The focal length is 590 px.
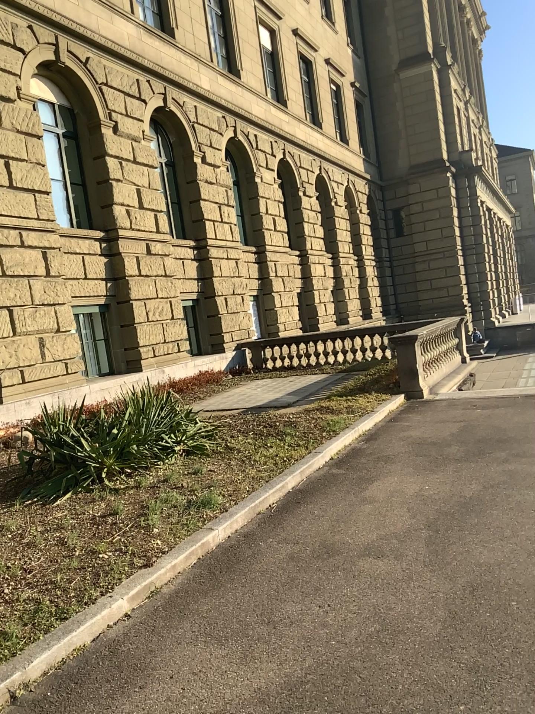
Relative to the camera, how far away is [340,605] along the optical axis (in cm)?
315

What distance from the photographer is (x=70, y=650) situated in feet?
9.73

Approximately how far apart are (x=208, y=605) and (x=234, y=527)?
45.6 inches

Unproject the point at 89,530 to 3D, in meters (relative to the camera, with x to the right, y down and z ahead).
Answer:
(-1.32, 1.35, 4.40)

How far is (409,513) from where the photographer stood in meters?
4.38

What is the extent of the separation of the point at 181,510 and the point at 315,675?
233 centimetres

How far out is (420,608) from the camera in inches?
119

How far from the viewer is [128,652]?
9.56 ft

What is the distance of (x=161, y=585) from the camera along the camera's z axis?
3.61 meters

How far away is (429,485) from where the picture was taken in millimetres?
4914

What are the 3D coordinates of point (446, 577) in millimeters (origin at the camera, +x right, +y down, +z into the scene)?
(1007, 1277, 3312)

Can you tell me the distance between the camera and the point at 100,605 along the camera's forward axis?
3.37 metres

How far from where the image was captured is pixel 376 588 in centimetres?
329

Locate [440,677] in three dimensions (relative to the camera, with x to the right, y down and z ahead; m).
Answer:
(0.72, 1.36, 2.45)
